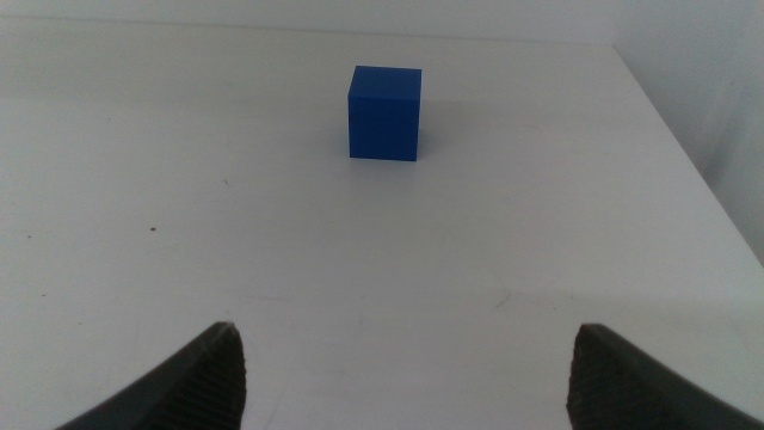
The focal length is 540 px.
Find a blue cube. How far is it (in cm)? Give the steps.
Pixel: (384, 114)
Endpoints: (380, 159), (386, 67)
Size in pixels = sqrt((386 - 380)**2 + (159 - 67)**2) = 92 px
Physical size ~ 7.2 cm
Distance from the camera = focal length * physical size / size in pixels = 540 * 7.2 / 92 = 42.3 cm
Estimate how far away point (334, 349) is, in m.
0.276
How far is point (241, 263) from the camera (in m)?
0.324
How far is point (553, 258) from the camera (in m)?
0.336
